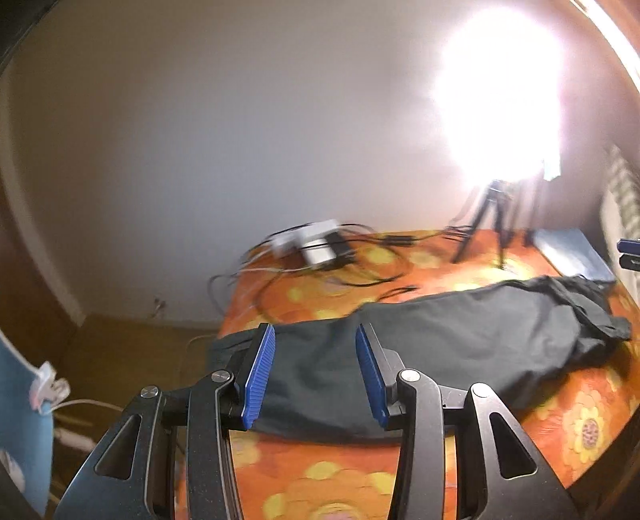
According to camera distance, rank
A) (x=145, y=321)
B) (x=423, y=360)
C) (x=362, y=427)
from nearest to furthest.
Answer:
(x=362, y=427)
(x=423, y=360)
(x=145, y=321)

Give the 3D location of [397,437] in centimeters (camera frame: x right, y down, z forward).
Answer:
(9.4, 19.8, 22.0)

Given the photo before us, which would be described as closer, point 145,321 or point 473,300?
point 473,300

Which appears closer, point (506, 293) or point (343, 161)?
point (506, 293)

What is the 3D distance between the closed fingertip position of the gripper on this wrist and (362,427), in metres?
0.194

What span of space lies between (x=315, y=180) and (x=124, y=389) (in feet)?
3.471

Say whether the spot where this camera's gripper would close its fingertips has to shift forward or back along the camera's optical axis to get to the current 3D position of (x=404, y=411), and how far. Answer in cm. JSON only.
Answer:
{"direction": "back", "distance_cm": 7.0}

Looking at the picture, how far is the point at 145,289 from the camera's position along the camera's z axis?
2.663ft

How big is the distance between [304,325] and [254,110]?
0.456 m

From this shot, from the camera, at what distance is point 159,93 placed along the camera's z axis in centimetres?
39.1

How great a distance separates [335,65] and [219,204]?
0.441 metres

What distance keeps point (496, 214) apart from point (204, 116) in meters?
0.658

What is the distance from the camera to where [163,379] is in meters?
0.724

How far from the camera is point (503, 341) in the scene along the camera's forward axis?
280 millimetres

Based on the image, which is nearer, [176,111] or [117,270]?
[176,111]

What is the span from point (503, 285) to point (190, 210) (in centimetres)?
76.4

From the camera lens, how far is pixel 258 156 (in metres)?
0.522

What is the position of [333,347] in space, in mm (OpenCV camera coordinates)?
(24, 117, 335)

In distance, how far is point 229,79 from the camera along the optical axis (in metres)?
0.397

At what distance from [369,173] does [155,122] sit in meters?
0.553

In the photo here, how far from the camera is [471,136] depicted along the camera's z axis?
18.04 inches

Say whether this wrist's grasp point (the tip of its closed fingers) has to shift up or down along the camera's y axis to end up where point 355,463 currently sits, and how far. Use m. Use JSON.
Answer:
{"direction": "down", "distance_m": 0.187}

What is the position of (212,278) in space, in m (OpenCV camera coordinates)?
(-0.333, 0.043, 0.747)

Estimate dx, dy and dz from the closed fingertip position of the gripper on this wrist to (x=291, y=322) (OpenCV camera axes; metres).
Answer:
(-0.041, 0.062, 0.275)

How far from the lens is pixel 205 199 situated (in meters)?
0.584

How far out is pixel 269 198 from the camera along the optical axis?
0.584 meters

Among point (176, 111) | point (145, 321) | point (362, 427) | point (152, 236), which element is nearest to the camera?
point (362, 427)
